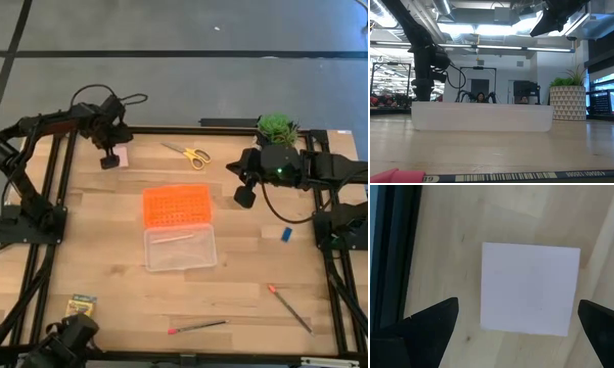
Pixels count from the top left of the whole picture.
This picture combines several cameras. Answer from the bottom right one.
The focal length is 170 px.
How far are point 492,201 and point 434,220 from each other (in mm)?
52

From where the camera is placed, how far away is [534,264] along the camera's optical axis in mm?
135

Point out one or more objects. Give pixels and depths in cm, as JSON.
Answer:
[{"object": "black frame rail", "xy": [395, 251], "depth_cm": 14.4}]

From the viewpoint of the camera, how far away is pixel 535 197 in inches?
4.98

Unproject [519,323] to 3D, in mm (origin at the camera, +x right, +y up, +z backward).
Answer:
(25, -42, -147)

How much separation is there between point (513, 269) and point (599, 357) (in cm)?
8.4

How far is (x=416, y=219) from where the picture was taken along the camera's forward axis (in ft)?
0.48

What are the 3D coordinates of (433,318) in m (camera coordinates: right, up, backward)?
(-0.027, -0.020, -0.079)

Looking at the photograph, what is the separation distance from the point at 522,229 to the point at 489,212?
3.0cm

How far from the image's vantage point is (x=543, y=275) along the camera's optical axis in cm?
13.5

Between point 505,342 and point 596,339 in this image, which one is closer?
point 596,339

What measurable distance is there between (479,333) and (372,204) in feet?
0.48

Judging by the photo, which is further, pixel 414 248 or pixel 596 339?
pixel 414 248

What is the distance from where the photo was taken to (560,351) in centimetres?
14.6

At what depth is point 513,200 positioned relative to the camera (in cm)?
13.0

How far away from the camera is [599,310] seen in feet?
0.27

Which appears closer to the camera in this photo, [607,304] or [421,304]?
[607,304]

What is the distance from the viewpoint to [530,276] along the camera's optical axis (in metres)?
0.14
